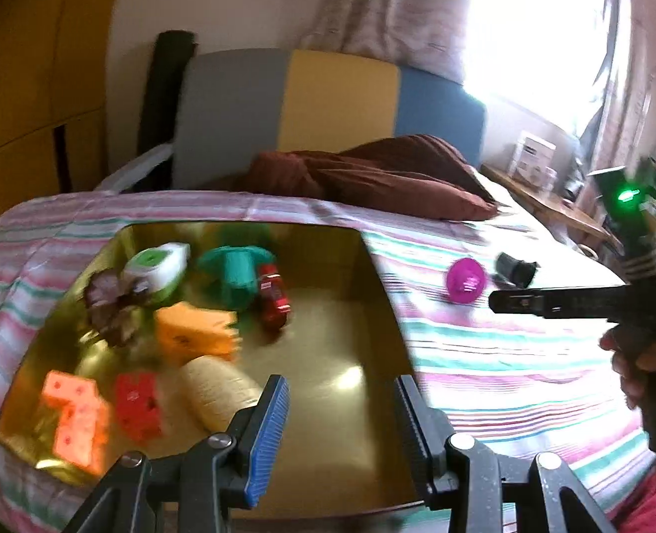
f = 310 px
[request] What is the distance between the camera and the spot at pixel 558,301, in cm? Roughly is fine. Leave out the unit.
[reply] 15
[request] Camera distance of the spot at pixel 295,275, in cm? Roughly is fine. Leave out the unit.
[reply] 33
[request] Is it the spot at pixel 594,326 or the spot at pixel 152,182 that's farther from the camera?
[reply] spot at pixel 152,182
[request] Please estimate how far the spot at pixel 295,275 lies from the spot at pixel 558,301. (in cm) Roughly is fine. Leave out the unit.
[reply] 25
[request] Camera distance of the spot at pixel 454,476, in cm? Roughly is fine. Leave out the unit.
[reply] 6
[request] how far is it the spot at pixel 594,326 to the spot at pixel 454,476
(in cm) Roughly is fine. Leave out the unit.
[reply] 50
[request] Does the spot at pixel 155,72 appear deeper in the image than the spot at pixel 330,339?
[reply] Yes
